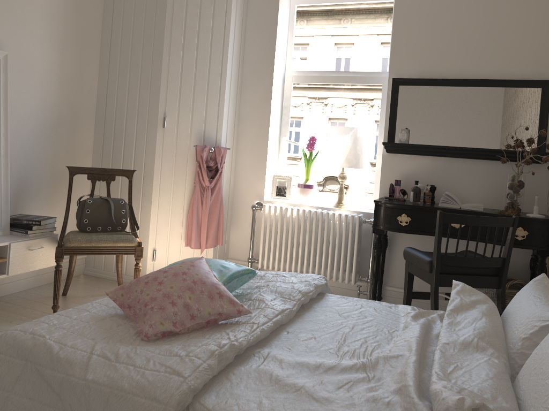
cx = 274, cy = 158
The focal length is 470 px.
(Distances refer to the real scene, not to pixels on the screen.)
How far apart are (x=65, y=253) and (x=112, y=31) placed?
1.83m

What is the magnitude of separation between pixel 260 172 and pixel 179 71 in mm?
1055

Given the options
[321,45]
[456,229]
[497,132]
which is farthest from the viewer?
[321,45]

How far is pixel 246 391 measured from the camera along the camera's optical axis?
119cm

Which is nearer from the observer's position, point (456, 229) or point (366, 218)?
point (456, 229)

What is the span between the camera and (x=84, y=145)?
375 cm

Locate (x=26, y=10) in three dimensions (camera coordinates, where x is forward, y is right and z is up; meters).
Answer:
(3.17, -1.66, 0.99)

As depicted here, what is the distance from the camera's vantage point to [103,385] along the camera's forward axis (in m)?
1.16

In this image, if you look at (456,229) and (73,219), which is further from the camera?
(73,219)

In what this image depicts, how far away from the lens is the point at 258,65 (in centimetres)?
402

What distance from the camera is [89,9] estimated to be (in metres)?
3.69

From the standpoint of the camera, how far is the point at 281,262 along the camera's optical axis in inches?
147

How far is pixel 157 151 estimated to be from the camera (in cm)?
362

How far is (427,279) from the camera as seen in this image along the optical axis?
102 inches

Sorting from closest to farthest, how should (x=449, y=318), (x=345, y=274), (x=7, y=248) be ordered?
(x=449, y=318) < (x=7, y=248) < (x=345, y=274)

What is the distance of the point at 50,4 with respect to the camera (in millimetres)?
3348

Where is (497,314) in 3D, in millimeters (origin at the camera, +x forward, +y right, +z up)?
(1699, 800, -563)

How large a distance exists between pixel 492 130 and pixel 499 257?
1.12 m

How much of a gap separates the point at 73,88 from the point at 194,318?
8.78 feet

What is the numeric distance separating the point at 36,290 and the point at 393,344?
8.99ft

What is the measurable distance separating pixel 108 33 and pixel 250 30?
1157 millimetres

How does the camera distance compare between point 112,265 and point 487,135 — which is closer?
point 487,135

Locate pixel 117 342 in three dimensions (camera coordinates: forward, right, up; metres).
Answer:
(1.36, -0.45, -0.53)
